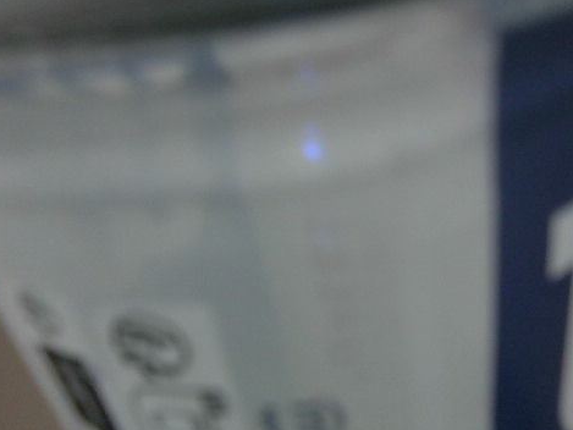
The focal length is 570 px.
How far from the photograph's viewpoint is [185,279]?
0.147 meters

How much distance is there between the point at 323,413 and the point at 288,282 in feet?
0.111

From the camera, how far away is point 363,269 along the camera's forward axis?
0.509 feet

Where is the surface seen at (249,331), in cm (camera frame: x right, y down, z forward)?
(-0.9, 3.0, 14.3)

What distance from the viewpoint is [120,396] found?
6.07 inches

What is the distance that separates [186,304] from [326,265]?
0.038 metres

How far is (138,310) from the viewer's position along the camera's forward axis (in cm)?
14.8

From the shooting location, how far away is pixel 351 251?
15.6 centimetres

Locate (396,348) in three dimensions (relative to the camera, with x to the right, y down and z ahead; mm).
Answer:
(30, 37, 154)

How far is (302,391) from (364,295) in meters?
0.031

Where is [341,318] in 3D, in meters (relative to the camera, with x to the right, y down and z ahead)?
(0.014, 0.027, 0.148)

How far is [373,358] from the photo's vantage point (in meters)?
0.149

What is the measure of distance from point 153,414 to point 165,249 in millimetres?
44

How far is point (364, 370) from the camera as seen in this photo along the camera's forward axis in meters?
0.147

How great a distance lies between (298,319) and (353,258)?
2.4cm

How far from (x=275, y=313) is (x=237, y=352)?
0.013 meters

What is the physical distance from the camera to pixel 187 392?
5.70 inches

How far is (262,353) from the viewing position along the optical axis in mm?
142
